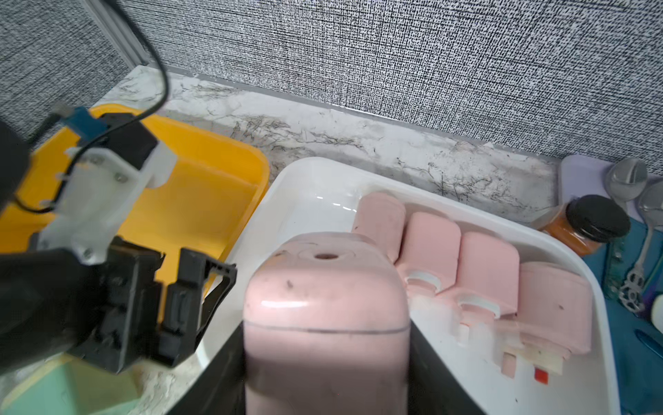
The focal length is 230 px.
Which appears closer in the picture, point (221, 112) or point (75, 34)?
point (221, 112)

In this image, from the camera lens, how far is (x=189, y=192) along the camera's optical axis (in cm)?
38.3

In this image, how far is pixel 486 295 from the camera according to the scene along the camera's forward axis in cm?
21.7

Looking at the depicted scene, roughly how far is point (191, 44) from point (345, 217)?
53.4 cm

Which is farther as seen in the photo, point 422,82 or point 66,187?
point 422,82

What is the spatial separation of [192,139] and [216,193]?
3.34 inches

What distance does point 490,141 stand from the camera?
418 millimetres

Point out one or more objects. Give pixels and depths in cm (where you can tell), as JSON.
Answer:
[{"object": "white storage box", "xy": [315, 205], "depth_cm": 34.3}, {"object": "pastel pink pencil sharpener", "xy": [326, 298]}]

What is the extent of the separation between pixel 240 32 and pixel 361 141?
32.6 centimetres

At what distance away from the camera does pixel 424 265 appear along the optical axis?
9.16 inches

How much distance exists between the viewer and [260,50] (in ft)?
1.589

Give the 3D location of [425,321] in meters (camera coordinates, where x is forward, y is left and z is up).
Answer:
(0.276, -0.123, -0.133)

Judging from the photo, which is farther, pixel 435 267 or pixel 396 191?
pixel 396 191

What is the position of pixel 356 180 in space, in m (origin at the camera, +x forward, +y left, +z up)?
(0.301, -0.044, 0.025)

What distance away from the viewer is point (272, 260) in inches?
2.96

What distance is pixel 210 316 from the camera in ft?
0.565

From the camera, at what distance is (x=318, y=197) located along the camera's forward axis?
345 millimetres

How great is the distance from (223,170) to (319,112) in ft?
0.707
